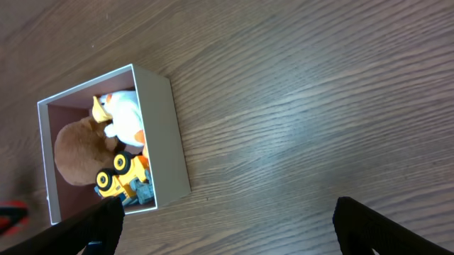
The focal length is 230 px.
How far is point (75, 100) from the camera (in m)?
0.383
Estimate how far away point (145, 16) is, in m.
0.416
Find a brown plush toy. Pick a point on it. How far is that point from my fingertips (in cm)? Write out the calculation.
Where the fingertips would meet: at (224, 210), depth: about 9.5 cm
Brown plush toy: at (84, 149), depth: about 34.9 cm
Ahead = object depth - fingertip depth = 34.9 - 9.5 = 25.4 cm
Right of the fingertips: about -21.5 cm
Down from the fingertips: about 0.0 cm
Distance = sqrt(ahead^2 + right^2 + down^2) = sqrt(25.4^2 + (-21.5)^2 + 0.0^2) = 33.3 cm
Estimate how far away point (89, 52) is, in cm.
45.8
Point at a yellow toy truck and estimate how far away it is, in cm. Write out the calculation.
Location: (123, 181)
Edge pixels: (119, 152), (125, 204)
Apparent size = sqrt((125 - 119)^2 + (204 - 152)^2) = 52 px
Actual size: about 7.9 cm
Depth = focal length * actual size / apparent size = 230 * 7.9 / 52 = 34.9 cm
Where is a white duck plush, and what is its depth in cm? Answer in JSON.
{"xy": [115, 106], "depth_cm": 34.8}
